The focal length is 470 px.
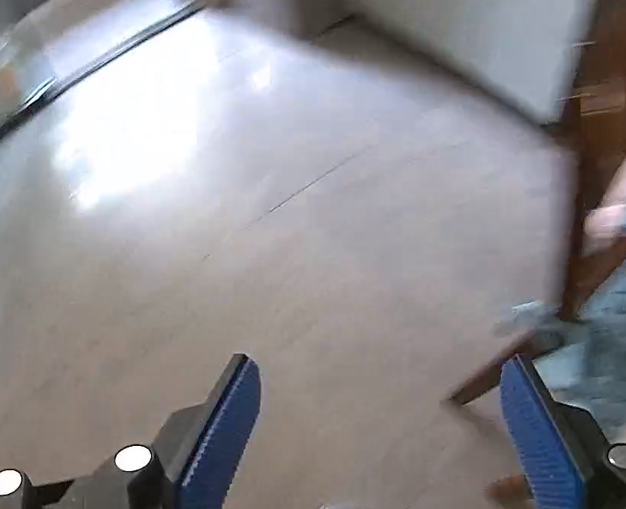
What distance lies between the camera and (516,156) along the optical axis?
1280 mm

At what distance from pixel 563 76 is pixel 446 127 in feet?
1.31

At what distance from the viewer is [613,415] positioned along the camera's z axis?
0.49 meters

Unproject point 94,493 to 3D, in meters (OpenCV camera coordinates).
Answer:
(-0.040, 0.041, 0.068)

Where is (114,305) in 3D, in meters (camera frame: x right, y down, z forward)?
(-0.539, 0.134, 1.178)

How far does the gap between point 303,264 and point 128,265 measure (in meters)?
0.50

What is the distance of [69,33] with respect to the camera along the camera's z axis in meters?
2.17

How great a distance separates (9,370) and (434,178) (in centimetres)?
134.6

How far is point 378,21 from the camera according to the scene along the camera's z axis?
164.6cm

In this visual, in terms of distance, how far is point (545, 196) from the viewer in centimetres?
119.3

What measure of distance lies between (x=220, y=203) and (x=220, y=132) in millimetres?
311

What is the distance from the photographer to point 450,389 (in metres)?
0.95

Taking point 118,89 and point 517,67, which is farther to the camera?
point 118,89

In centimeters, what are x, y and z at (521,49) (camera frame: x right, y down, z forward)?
(59.1, -60.8, 117.7)

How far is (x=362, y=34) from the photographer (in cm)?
171.2

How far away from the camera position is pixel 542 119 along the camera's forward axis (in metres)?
1.29

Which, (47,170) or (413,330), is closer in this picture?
(413,330)

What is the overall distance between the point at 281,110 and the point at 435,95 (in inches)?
20.31

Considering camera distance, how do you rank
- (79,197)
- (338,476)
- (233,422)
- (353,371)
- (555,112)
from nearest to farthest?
(233,422)
(338,476)
(353,371)
(555,112)
(79,197)

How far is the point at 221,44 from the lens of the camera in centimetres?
181.1

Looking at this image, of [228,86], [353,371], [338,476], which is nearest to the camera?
[338,476]

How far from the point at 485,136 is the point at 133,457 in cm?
143.6
